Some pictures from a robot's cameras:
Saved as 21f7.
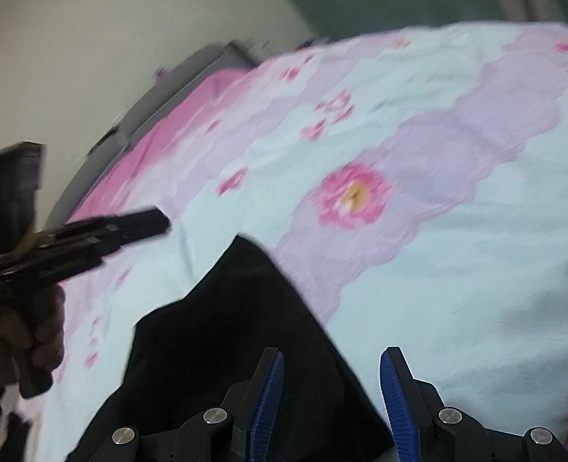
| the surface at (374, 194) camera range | 28.0 cm |
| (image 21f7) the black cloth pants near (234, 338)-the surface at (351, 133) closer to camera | the black cloth pants near (234, 338) |
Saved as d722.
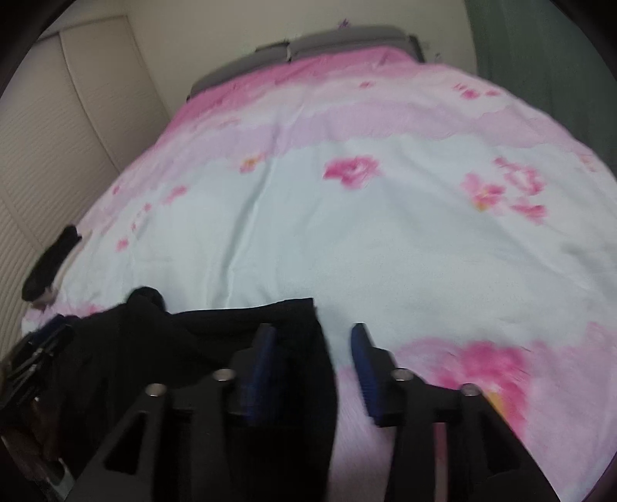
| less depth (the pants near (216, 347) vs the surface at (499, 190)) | the pants near (216, 347) |
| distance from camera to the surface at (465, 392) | 6.4 cm |
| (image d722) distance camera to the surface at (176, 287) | 21.4 cm |
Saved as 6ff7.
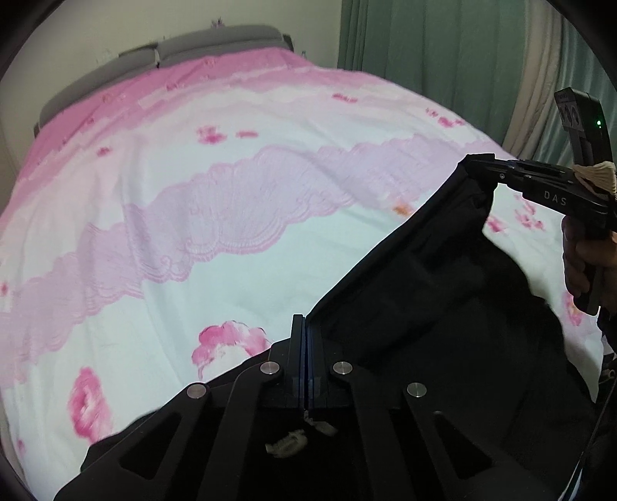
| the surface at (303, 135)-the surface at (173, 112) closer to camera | the surface at (303, 135) |
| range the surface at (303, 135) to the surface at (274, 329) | 28.6 cm |
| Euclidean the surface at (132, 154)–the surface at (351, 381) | 44.0 cm |
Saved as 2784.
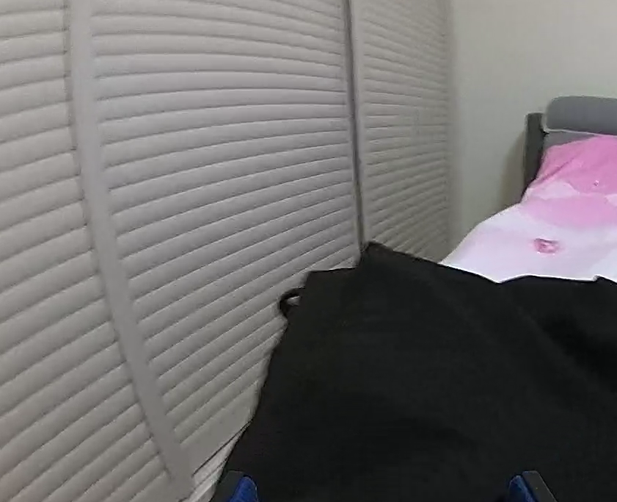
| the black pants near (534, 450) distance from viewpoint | 13.1 cm |
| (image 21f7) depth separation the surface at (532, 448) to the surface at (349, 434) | 9.2 cm |
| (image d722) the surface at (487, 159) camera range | 20.2 cm |
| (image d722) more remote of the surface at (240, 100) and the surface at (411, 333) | the surface at (240, 100) |
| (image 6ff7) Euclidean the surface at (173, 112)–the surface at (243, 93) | 18.8 cm |
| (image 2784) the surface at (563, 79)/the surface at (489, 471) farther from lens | the surface at (563, 79) |
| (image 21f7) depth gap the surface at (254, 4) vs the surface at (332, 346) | 175.6 cm |
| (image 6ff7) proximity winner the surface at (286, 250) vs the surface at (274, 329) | the surface at (274, 329) |
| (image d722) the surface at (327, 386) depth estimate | 12.7 cm |
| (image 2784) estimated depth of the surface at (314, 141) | 119.5 cm |
